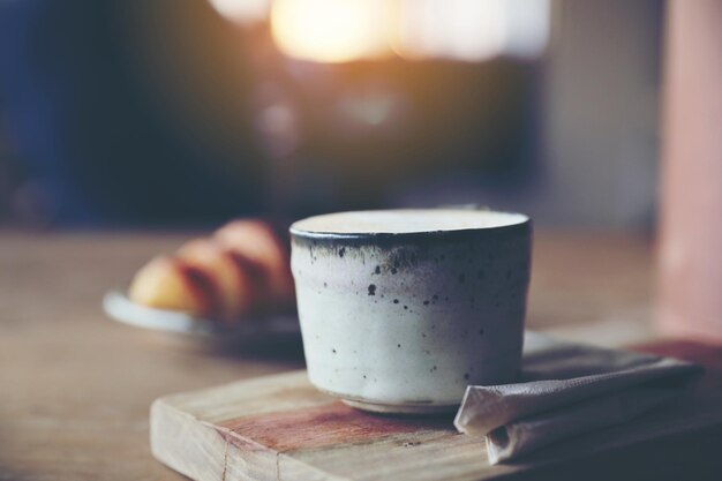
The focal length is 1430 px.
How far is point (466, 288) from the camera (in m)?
0.544
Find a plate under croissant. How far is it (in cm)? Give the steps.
Location: (195, 323)
Edge pixels: (103, 307), (299, 332)
Apparent size = √((299 − 103)² + (332 − 307)²) = 198 px
Actual size ≈ 10.7 cm
Depth = focal length × actual size ÷ apparent size = 1430 × 10.7 ÷ 198 = 77.3 cm
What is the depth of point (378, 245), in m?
0.537
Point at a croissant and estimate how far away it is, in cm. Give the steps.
Location: (220, 275)
Edge pixels: (128, 291), (288, 264)
Apparent size = √((288 − 128)² + (291 − 264)²) = 162 px
Actual size ≈ 9.8 cm
Depth = focal length × actual size ÷ apparent size = 1430 × 9.8 ÷ 162 = 86.5 cm
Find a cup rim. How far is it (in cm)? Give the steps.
Location: (408, 234)
Edge pixels: (291, 232), (531, 220)
Apparent size = √((531 − 291)² + (232 − 220)²) = 240 px
Actual size ≈ 9.6 cm
Depth = focal length × actual size ÷ apparent size = 1430 × 9.6 ÷ 240 = 57.2 cm
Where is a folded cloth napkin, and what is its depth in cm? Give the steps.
Location: (568, 395)
Edge pixels: (454, 422), (697, 365)
Apparent size = √((697 − 454)² + (422 − 365)²) = 250 px
Actual size ≈ 9.3 cm
Depth = focal length × actual size ÷ apparent size = 1430 × 9.3 ÷ 250 = 53.2 cm
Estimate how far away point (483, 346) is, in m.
0.553
